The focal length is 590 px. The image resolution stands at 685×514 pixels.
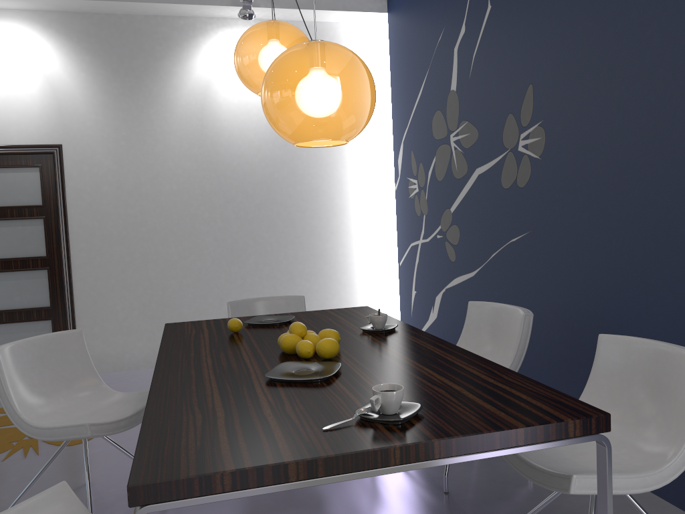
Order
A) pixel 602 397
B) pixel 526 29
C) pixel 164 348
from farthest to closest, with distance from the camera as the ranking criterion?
pixel 526 29 > pixel 164 348 > pixel 602 397

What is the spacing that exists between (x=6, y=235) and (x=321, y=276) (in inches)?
111

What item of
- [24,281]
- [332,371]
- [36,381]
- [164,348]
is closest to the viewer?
[332,371]

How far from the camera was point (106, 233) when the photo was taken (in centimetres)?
533

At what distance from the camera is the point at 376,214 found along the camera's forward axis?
5959 mm

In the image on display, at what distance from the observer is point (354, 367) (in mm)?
2031

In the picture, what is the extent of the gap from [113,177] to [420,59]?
2877 mm

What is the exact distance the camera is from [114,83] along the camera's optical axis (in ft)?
17.3

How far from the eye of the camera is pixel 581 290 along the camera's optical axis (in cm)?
305

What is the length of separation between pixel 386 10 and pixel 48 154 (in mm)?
3326

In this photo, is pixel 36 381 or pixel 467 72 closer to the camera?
pixel 36 381

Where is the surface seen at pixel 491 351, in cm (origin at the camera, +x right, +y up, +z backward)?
(78, -49, -310)

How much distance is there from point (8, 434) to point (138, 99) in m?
2.99

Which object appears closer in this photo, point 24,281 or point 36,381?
point 36,381

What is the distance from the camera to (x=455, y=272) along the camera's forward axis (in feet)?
14.7

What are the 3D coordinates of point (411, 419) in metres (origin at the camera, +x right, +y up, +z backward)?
(0.17, -0.41, -1.48)

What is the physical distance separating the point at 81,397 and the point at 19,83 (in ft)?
11.4

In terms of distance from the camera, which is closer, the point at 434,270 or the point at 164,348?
the point at 164,348

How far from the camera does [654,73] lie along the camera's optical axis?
2.50m

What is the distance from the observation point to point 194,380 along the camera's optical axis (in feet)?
6.42

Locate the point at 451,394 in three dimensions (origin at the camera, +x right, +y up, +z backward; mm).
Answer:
(308, -387, -1670)

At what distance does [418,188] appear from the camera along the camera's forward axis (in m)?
5.10

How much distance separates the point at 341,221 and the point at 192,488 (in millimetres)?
4745
